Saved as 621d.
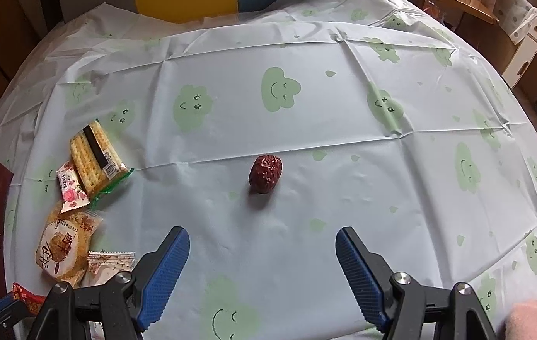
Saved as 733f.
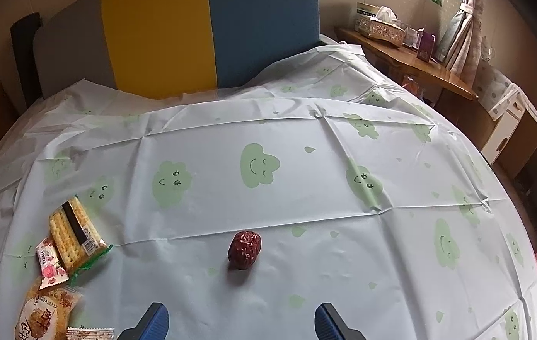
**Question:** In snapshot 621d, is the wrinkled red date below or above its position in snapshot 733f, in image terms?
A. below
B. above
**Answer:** B

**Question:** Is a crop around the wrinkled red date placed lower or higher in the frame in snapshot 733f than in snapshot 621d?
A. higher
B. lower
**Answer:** B

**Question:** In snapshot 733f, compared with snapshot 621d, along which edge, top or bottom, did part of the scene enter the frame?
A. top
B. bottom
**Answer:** A

